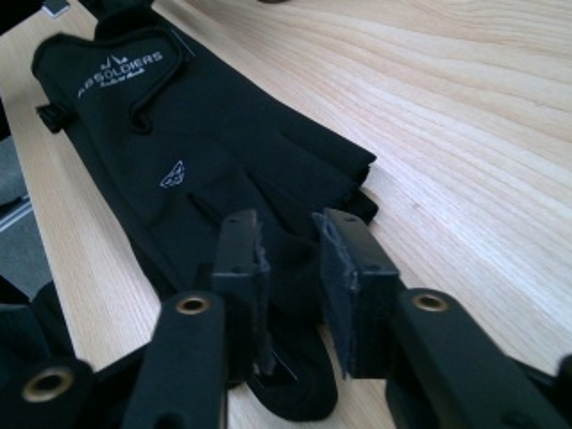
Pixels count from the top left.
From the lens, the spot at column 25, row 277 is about 108.7 cm away.
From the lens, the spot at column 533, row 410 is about 4.9 cm away.
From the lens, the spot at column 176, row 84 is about 21.6 cm away.
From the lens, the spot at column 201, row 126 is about 20.1 cm away.
